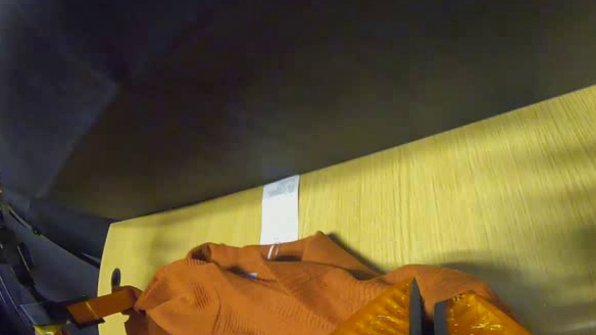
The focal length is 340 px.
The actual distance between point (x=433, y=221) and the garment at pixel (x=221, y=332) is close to 21.1 cm.
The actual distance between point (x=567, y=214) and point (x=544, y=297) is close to 5.9 cm.
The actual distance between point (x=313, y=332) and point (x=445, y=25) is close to 22.1 cm.
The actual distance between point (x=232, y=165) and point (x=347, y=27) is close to 18.5 cm.
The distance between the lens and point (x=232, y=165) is 29.1 cm.
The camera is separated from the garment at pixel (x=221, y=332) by 25.0 cm.
